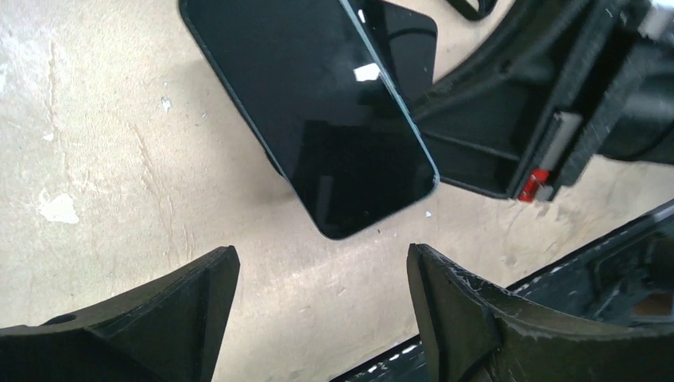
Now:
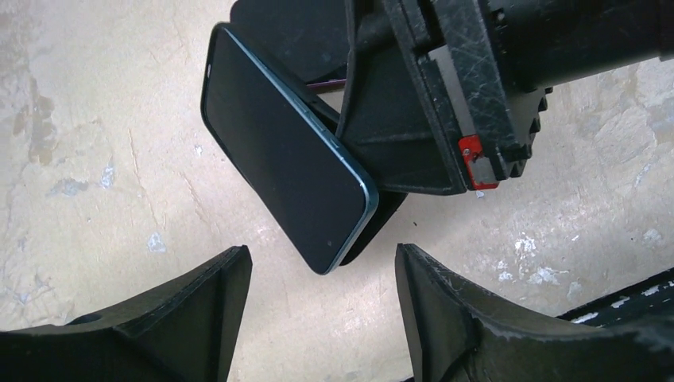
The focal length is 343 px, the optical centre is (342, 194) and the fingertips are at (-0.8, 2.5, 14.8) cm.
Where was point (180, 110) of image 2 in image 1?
[151, 47]
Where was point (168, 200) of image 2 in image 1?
[100, 155]
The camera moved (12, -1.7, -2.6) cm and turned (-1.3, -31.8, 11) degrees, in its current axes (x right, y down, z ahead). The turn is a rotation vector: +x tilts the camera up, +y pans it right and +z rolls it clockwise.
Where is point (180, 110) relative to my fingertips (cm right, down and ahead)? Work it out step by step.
Match in image 1: (151, 47)
Lens distortion: small
Corrected for the turn = (151, 47) rotated by (1.3, 31.8, -11) degrees = (335, 76)
Shift in x = 335 − 180 = 155 px
Pixels from centre = 335 − 342 = -7 px
Depth = (focal length × move right − pixels from centre × move ahead) ÷ shift = (343 × 12 − (-7) × (-2.6)) ÷ 155 = (4116 − 18.2) ÷ 155 = 4097.8 ÷ 155 = 26.4 cm
Right of the camera = (x − centre x) × depth ÷ focal length = (180 − 342) × 26.4 ÷ 343 = -12.5 cm
Down from the camera = (y − centre y) × depth ÷ focal length = (110 − 194) × 26.4 ÷ 343 = -6.5 cm
Offset = (right, down, depth) − fingertips = (-12.5, -6.5, 26.4) − (-0.8, 2.5, 14.8) = (-11.7, -9.0, 11.6) cm
Between the fingers? no
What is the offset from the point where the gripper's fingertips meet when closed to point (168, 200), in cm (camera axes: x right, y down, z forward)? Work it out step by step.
Match in image 1: (100, 155)
Lens distortion: small
Corrected for the turn = (100, 155) rotated by (1.3, 31.8, -11) degrees = (318, 177)
Shift in x = 318 − 168 = 150 px
Pixels from centre = 318 − 342 = -24 px
Depth = (focal length × move right − pixels from centre × move ahead) ÷ shift = (343 × 12 − (-24) × (-2.6)) ÷ 150 = (4116 − 62.4) ÷ 150 = 4053.6 ÷ 150 = 27.0 cm
Right of the camera = (x − centre x) × depth ÷ focal length = (168 − 342) × 27.0 ÷ 343 = -13.7 cm
Down from the camera = (y − centre y) × depth ÷ focal length = (200 − 194) × 27.0 ÷ 343 = 0.5 cm
Offset = (right, down, depth) − fingertips = (-13.7, 0.5, 27.0) − (-0.8, 2.5, 14.8) = (-12.9, -2.0, 12.2) cm
Between the fingers? no
